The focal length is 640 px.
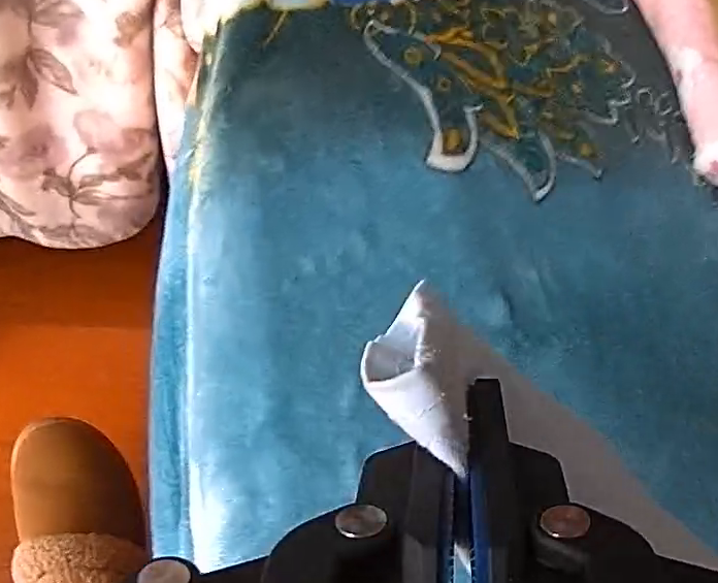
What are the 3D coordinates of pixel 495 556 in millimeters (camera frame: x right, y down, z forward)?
(16, 34, 74)

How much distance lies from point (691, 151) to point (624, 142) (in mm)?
51

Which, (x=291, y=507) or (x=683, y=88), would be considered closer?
(x=291, y=507)

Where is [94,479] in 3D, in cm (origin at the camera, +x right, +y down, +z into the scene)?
(-20.3, 14.4, 43.7)

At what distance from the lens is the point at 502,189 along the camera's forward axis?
0.823ft

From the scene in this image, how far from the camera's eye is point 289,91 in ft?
0.826

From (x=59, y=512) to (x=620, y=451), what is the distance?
0.390 meters

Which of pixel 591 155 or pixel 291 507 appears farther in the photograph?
pixel 591 155

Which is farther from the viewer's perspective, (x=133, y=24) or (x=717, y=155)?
(x=133, y=24)

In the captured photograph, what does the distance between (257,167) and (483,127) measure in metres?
0.100

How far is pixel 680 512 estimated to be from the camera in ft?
0.671

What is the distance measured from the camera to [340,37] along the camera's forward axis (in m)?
0.269

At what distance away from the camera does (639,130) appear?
0.972 ft

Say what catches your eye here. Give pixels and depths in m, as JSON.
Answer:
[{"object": "brown slipper", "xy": [68, 512], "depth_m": 0.413}, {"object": "teal blanket", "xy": [647, 283], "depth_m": 0.250}]

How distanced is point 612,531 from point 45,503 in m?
0.454

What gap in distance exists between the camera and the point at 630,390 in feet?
0.736

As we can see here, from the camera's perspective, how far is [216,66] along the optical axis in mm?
257

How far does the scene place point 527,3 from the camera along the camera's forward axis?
0.319m
